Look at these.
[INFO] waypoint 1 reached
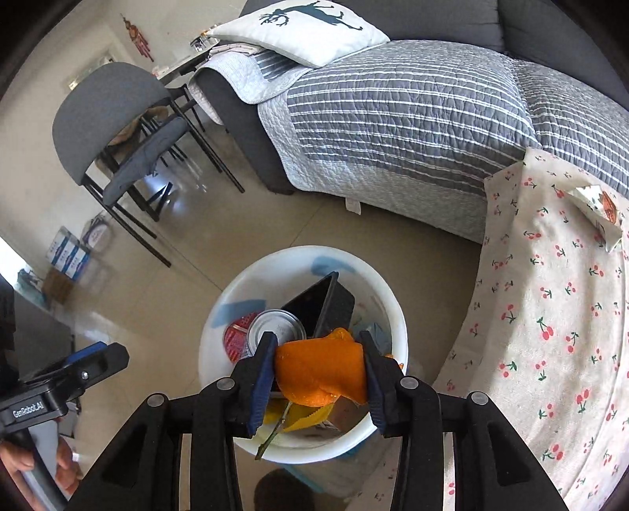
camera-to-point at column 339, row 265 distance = 20.4 centimetres
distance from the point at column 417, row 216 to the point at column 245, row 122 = 49.4 centimetres
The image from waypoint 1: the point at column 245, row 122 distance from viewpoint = 53.2 centimetres
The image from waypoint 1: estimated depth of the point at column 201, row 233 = 89.8 centimetres
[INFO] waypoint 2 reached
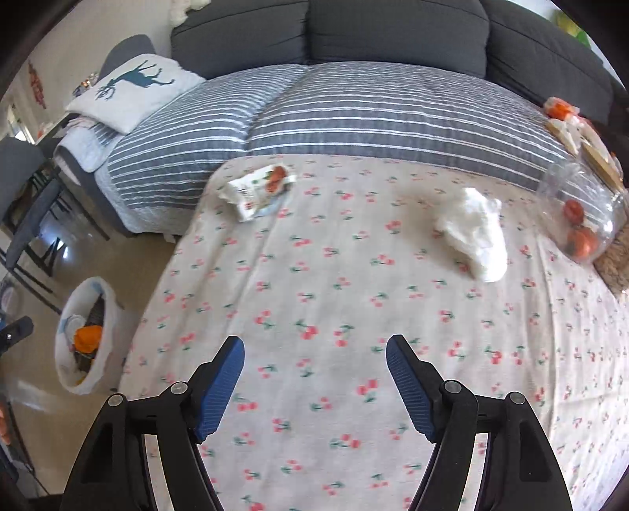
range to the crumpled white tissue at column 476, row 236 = 17.2 centimetres
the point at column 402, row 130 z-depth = 26.9 centimetres
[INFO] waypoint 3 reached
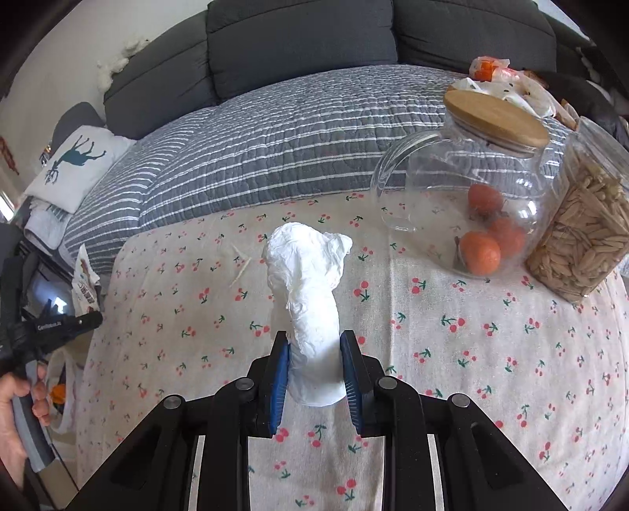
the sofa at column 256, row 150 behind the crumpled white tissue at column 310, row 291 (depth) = 16.1 centimetres
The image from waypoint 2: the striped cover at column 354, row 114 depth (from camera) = 28.4 centimetres
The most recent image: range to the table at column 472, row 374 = 13.5 centimetres
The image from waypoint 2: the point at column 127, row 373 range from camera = 18.2 centimetres
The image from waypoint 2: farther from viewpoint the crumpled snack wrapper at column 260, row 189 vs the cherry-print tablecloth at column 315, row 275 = the crumpled snack wrapper
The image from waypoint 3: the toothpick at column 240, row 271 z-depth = 23.3 centimetres
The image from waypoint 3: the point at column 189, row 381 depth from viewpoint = 18.2 centimetres
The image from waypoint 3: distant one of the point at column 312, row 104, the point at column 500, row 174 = the point at column 312, row 104
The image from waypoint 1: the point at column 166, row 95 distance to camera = 54.8 centimetres
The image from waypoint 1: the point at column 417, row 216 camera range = 44.7 centimetres
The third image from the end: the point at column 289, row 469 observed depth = 27.4 centimetres
